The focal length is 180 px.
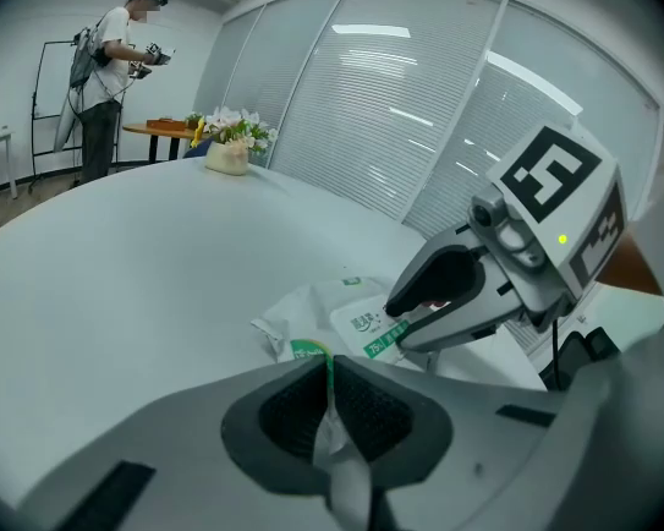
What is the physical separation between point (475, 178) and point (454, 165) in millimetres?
120

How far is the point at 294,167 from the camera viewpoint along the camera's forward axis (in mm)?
1272

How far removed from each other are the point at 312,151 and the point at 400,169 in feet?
2.054

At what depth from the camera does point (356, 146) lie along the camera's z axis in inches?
39.22

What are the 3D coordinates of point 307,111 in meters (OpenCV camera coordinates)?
(-0.171, -1.088, 1.077)

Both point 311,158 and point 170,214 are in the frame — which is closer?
point 170,214

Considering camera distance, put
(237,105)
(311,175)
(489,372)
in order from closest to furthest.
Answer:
(489,372) → (311,175) → (237,105)

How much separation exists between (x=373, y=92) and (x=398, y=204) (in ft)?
2.301

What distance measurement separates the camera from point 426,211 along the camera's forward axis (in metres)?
0.907

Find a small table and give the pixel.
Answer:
(160, 132)

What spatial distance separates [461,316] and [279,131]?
1.659 m

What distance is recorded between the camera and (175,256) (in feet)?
0.651

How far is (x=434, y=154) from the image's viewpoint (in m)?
0.793

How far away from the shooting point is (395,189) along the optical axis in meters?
0.960

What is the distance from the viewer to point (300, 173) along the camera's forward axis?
4.136 ft

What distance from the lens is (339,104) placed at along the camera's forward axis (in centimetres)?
95.6

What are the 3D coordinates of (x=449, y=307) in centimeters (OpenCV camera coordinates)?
(9.1, 3.3, 12.8)

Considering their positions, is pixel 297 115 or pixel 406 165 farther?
pixel 297 115
